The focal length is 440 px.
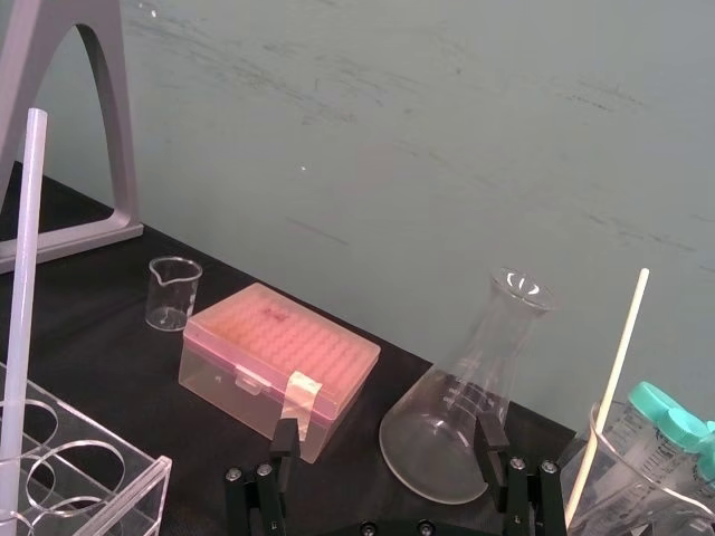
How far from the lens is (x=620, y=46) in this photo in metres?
0.52

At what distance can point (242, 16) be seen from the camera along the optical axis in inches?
25.60

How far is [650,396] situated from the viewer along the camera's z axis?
0.23 meters

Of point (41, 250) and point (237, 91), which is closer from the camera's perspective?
point (41, 250)

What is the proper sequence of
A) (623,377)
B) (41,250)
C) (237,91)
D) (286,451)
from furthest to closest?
(237,91), (623,377), (41,250), (286,451)

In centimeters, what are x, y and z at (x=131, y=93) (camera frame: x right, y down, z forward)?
(-39.7, -31.4, 75.1)

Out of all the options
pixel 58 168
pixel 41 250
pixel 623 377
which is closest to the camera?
pixel 41 250

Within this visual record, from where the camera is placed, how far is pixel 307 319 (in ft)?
1.09

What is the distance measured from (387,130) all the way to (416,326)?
310mm

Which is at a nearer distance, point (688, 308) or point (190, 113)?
point (688, 308)

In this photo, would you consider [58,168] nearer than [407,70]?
No

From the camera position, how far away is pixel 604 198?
1.883 feet

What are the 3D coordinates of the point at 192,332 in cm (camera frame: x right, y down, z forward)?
(-10.9, 3.7, 28.4)

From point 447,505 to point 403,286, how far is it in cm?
43.3

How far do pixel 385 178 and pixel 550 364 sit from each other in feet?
1.24

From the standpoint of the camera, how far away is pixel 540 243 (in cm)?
61.7

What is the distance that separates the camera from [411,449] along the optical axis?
287 millimetres

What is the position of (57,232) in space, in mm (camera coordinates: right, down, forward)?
(-274, -38, 392)

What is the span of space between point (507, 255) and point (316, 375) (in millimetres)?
438

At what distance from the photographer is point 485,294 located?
2.178ft

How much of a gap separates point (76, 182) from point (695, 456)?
0.99m

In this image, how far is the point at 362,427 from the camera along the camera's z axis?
330mm

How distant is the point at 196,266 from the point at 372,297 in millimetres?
404
